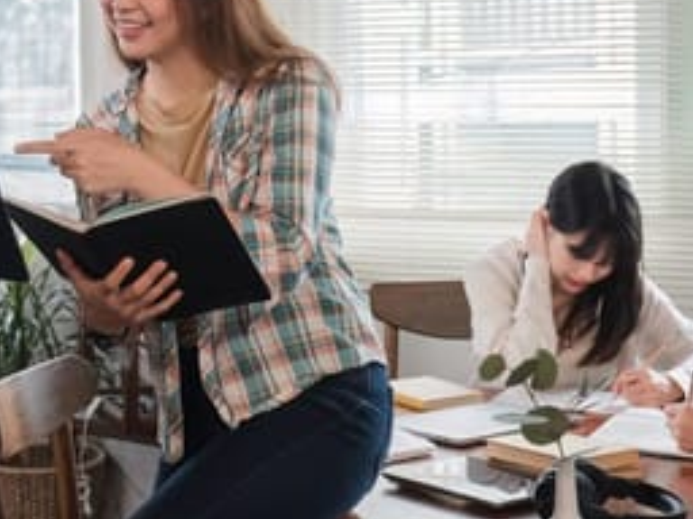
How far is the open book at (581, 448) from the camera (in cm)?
196.5
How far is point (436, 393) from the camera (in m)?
2.521
